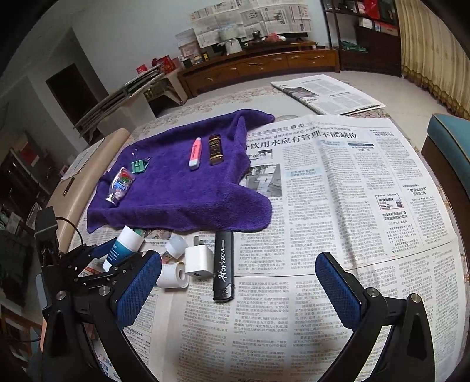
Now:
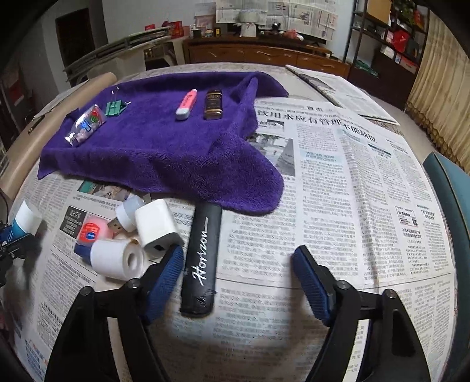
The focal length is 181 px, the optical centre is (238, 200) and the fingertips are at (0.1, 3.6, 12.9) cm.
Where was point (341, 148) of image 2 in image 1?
[320, 158]
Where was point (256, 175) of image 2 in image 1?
[250, 205]
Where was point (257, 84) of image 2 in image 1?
[245, 122]
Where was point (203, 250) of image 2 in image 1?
[223, 260]
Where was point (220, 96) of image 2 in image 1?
[219, 140]
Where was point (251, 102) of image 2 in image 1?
[240, 145]
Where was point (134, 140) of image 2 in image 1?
[164, 193]
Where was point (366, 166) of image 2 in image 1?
[344, 167]
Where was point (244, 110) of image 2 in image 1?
[235, 157]
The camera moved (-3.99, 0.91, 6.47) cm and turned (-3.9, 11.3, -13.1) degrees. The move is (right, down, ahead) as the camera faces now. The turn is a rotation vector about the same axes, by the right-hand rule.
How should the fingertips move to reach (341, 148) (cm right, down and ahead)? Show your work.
Same point in image 1: (320, 158)
Lens distortion: too large to triangulate
Estimated depth ≈ 18.0 cm
Right of the camera ≈ 12.0 cm
Down from the camera ≈ -6.1 cm
Offset = (right, down, depth) - fingertips = (12.0, -6.1, 18.0) - (0.1, 3.6, 12.9) = (11.9, -9.7, 5.1) cm
Between the fingers? no
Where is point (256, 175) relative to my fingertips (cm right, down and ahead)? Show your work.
Same point in image 1: (250, 205)
Lens distortion: small
Without the rotation = (250, 205) rotated by (3.9, -11.3, 13.1) degrees = (214, 191)
Shift in x = 214 - 256 = -42 px
Pixels from centre = 214 - 238 = -24 px
Depth = (focal length × move right - pixels from centre × move ahead) / shift = (181 × (-3.99) - (-24) × 6.47) / (-42) = (-722.19 - (-155.28)) / (-42) = -566.91 / (-42) = 13.5 cm
Right of the camera = (x - centre x) × depth / focal length = (256 - 238) × 13.5 / 181 = 1.3 cm
Down from the camera = (y - centre y) × depth / focal length = (175 - 200) × 13.5 / 181 = -1.9 cm
Offset = (right, down, depth) - fingertips = (1.3, -1.9, 13.5) - (0.1, 3.6, 12.9) = (1.2, -5.5, 0.6) cm
Between the fingers? no
